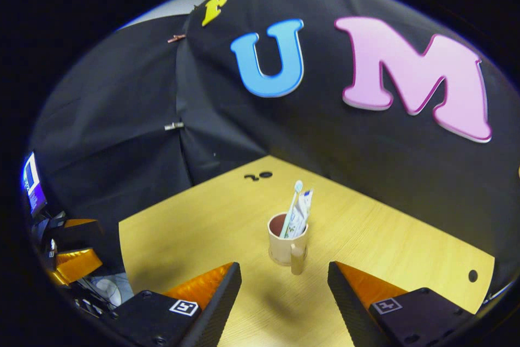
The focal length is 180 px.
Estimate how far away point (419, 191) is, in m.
0.372
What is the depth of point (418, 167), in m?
0.337
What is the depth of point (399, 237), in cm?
37.3
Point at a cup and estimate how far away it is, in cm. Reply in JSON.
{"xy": [280, 245], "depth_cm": 30.2}
